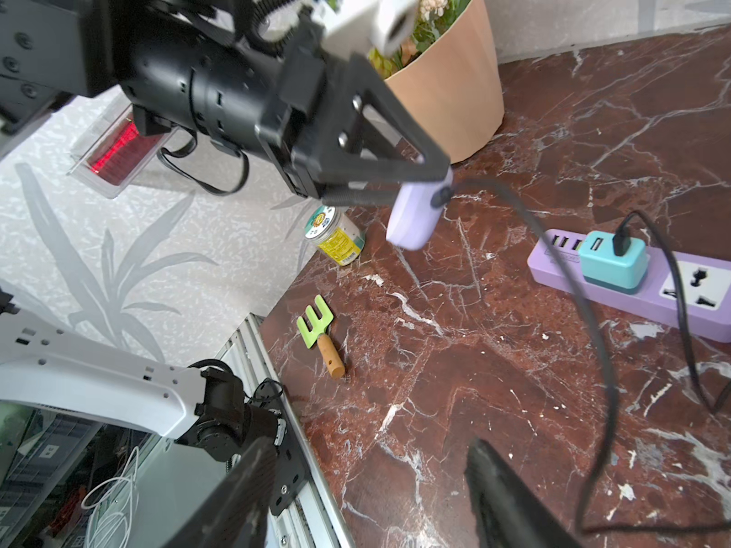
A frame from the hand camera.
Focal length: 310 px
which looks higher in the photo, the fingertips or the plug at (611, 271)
In the photo, the plug at (611, 271) appears higher than the fingertips.
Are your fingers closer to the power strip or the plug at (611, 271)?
Out of the power strip and the plug at (611, 271), the TCP is closer to the plug.
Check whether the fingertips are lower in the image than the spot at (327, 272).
Yes.
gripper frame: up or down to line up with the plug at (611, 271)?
In the end effector's frame, pointing straight at the plug at (611, 271) requires the gripper to move down.
